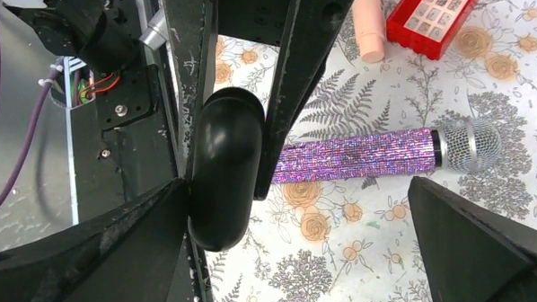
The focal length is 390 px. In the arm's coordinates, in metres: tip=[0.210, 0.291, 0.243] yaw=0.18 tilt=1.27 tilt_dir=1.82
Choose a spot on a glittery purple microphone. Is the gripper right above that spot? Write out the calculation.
Glittery purple microphone: pixel (460, 146)
Spot straight below the gripper: (352, 252)
Gap right in the image ≈ 0.100 m
Gap up in the image ≈ 0.080 m
Image right, in the arm's axes = (cos(yaw), sin(yaw)) = (cos(0.18), sin(0.18)) = (0.984, 0.179)
Image up, in the arm's axes = (-sin(yaw), cos(yaw)) = (-0.179, 0.984)
Move = gap right × image right + gap up × image up = 0.100 × (0.984, 0.179) + 0.080 × (-0.179, 0.984) = (0.084, 0.097) m
Target = tip + move = (0.210, 0.291) + (0.084, 0.097) = (0.294, 0.388) m
Length of the move = √(0.084² + 0.097²) = 0.128 m
Lined up (within 0.02 m)? 0.128 ≥ 0.02, so no
